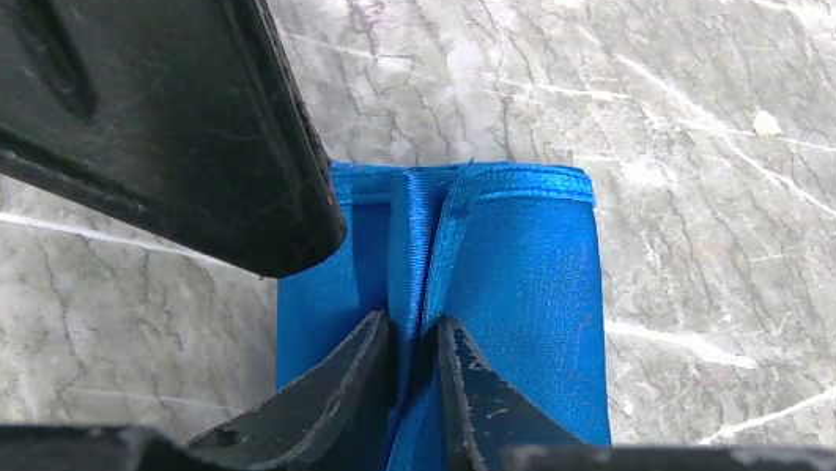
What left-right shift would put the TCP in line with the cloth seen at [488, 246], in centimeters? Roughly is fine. Right 2 cm.
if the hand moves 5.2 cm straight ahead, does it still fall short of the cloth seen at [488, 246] No.
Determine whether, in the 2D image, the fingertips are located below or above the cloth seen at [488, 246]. Below.
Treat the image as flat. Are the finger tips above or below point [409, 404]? Above.
